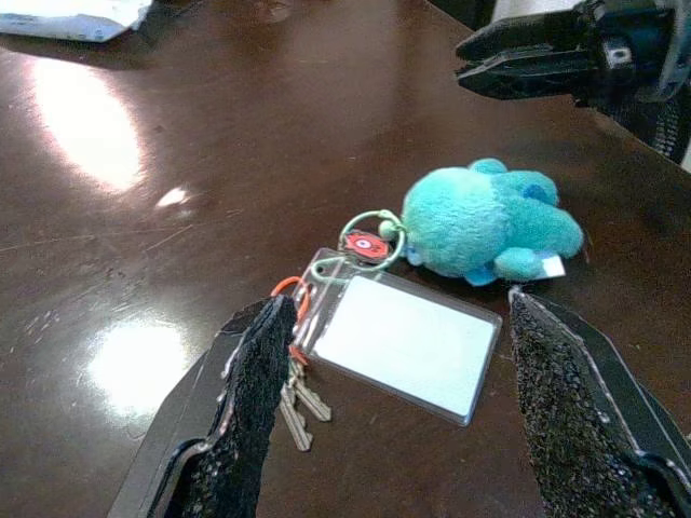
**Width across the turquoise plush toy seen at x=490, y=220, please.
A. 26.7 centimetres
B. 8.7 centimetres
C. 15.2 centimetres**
B

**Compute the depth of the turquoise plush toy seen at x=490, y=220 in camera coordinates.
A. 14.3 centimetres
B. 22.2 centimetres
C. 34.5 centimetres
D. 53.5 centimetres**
B

